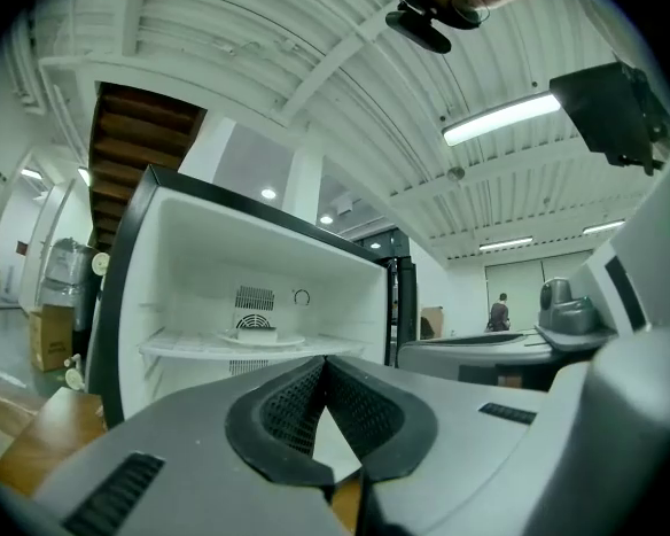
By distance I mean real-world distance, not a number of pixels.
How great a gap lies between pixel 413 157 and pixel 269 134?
233.6 centimetres

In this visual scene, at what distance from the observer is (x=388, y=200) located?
353.7cm

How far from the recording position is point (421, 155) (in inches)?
99.25

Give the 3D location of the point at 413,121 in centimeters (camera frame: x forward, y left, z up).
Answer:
(194.8, -114.0, 209.2)

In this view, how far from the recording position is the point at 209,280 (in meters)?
0.323

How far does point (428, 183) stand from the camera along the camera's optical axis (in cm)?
311.1

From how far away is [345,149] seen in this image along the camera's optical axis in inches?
101.84

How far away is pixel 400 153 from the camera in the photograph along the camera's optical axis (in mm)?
2546

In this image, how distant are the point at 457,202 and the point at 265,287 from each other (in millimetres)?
4596

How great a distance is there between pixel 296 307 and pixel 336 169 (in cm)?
277.2

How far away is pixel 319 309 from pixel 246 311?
8.36 inches

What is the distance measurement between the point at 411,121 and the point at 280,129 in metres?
1.814

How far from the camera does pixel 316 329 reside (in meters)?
0.486

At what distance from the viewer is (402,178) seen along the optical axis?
10.274 feet

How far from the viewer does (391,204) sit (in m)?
3.634

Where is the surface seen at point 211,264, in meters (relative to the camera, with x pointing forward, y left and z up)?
(0.330, 0.270, 0.009)

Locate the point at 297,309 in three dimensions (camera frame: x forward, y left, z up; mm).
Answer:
(459, 102, -113)
